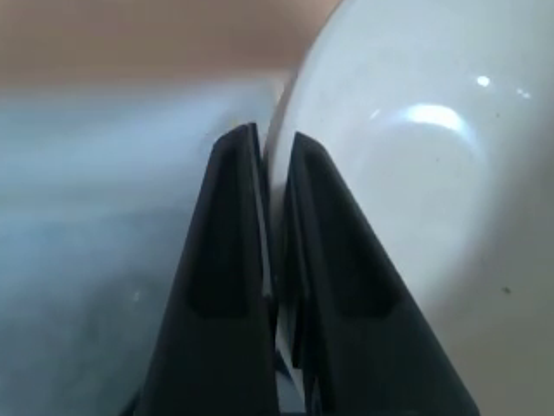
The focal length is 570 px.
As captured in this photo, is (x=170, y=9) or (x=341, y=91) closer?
(x=341, y=91)

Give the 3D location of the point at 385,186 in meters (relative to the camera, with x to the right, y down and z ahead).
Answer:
(0.032, -0.007, 0.174)

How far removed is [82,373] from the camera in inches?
34.90

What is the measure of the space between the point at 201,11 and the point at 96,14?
39 millimetres

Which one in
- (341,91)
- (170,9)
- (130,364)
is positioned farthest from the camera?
(130,364)

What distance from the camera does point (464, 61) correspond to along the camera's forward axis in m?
0.168

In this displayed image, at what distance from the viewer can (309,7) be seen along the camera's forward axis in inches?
8.93

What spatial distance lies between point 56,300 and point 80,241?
0.100m

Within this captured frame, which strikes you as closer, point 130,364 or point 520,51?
point 520,51

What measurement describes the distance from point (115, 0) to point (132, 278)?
2.536ft

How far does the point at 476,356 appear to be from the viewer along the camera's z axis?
6.87 inches

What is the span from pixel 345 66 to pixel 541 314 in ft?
0.325

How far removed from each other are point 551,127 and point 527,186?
0.064 ft

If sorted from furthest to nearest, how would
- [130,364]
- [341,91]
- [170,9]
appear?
[130,364]
[170,9]
[341,91]

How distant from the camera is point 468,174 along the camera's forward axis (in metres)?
0.183

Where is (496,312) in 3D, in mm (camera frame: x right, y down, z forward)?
(67, 32, 182)

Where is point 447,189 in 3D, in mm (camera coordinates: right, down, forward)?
(53, -6, 182)

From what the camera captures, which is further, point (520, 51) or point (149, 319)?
point (149, 319)

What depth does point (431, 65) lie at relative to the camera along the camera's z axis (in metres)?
0.165

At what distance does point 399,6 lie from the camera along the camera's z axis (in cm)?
14.4

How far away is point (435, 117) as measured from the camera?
176mm

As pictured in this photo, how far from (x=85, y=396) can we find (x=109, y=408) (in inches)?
1.71

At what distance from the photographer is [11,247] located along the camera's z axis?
86.5 centimetres
